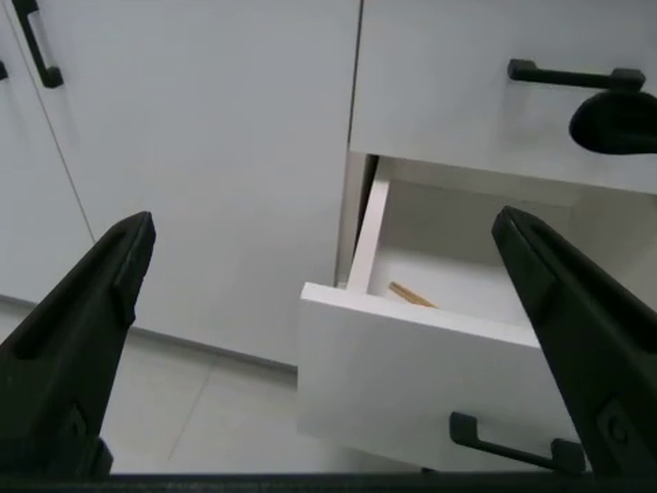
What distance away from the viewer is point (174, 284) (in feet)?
2.19

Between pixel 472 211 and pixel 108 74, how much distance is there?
0.53 m

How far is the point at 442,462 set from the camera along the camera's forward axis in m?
0.44

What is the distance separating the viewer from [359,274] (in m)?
0.40

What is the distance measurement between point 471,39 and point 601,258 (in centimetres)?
36.2

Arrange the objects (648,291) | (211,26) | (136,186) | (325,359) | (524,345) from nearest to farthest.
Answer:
(524,345) < (325,359) < (211,26) < (648,291) < (136,186)

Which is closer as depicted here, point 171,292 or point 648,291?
point 648,291

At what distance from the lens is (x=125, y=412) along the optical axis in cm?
73.8

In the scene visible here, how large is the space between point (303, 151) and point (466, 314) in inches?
10.96

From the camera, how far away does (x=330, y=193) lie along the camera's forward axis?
1.685ft

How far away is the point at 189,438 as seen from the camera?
713 mm

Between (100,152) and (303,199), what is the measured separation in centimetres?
26.6

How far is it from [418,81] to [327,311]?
23.7 centimetres

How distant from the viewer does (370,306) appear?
33.2 centimetres

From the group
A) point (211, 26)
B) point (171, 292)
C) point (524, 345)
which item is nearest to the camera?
point (524, 345)

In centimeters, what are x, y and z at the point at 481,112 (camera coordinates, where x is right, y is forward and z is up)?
(14.3, 43.0, 12.6)

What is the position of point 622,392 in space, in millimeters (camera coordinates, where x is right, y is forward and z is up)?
(53, 83, -26)

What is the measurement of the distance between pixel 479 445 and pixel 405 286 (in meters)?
0.24

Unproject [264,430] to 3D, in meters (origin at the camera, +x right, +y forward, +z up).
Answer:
(-0.107, 0.728, -0.308)

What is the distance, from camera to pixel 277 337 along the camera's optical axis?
693 millimetres

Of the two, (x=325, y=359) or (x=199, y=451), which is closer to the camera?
(x=325, y=359)

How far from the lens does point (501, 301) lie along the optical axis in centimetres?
57.1

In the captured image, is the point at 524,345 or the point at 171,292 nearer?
the point at 524,345
